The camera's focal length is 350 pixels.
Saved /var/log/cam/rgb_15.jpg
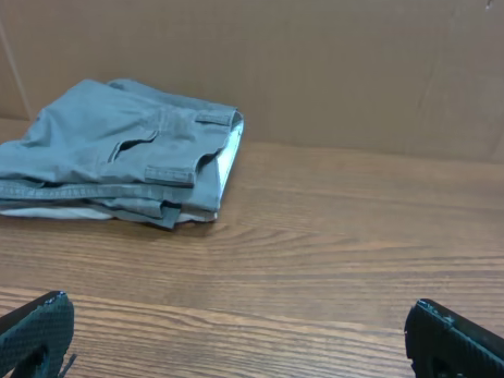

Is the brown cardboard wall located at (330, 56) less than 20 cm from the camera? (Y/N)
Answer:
N
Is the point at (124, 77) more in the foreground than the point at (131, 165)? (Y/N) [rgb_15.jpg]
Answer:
N
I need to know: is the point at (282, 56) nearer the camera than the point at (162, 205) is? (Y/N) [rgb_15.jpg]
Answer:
N
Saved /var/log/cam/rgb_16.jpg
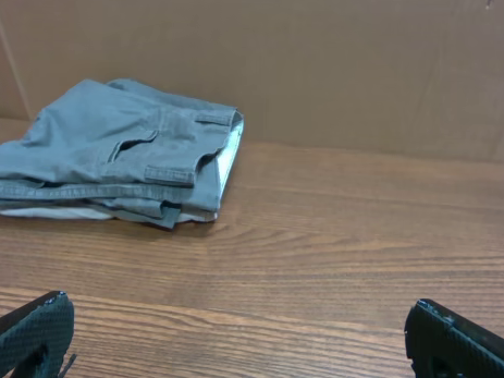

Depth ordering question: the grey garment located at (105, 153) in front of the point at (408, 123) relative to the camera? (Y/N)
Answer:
Y
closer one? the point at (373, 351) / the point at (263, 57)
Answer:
The point at (373, 351)
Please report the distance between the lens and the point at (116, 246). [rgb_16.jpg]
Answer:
Around 35.6 cm
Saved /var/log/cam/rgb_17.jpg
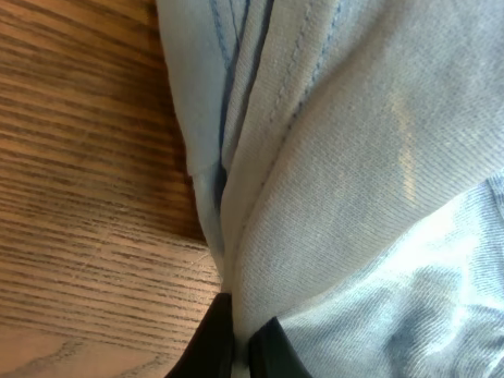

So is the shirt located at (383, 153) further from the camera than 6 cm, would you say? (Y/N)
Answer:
Y
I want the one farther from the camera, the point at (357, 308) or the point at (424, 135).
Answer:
The point at (357, 308)
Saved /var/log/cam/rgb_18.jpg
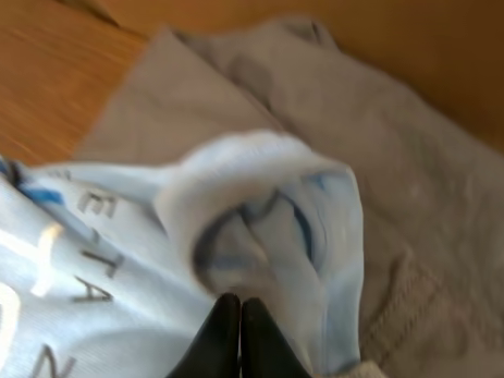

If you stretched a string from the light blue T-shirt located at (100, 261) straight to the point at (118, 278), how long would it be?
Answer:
Around 1.0 cm
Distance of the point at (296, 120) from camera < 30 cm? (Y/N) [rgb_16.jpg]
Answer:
N
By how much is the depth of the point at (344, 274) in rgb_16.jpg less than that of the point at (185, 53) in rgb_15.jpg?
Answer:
19.6 cm
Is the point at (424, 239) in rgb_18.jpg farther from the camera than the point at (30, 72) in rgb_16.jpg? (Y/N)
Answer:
N
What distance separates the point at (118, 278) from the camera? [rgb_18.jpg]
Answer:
Around 12.2 cm
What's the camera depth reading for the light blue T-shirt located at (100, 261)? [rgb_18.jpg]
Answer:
Around 12.5 cm
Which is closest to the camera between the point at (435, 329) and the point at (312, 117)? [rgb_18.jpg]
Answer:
The point at (435, 329)
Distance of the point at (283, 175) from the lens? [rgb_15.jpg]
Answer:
Around 51.1 cm
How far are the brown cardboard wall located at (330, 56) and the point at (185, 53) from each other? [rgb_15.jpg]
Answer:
Around 22.1 cm
